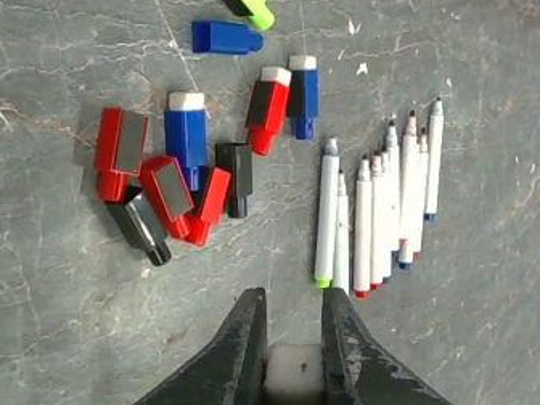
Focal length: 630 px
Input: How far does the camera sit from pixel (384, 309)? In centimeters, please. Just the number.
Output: 41.3
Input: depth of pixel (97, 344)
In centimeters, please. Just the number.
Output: 24.7
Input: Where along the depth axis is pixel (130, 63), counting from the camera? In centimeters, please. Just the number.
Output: 24.4
